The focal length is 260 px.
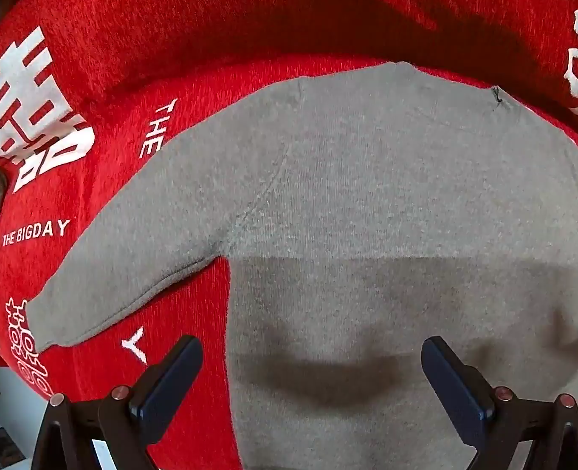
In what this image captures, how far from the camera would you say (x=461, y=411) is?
0.188ft

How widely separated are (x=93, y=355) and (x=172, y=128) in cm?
28.0

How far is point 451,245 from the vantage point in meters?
0.172

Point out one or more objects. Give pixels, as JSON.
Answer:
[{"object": "red cover", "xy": [147, 43]}]

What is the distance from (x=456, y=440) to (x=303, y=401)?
0.135 m

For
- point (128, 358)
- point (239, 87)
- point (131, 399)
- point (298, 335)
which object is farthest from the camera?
point (239, 87)

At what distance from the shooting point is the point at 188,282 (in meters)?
0.208

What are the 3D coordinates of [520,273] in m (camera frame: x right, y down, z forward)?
(0.192, 0.027, 0.154)

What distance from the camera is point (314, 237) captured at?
18.8cm

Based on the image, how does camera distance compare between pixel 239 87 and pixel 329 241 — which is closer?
pixel 329 241

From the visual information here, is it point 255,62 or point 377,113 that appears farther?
point 255,62

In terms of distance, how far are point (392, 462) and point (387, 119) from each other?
0.295 m

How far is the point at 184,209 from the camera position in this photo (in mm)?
212

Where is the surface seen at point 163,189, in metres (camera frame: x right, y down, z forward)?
(-0.120, -0.046, 0.229)

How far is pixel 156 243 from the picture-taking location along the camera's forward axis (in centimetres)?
21.0

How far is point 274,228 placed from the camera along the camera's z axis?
0.629ft

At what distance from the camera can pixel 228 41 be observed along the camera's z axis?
0.234 metres

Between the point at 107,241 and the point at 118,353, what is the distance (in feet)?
0.386
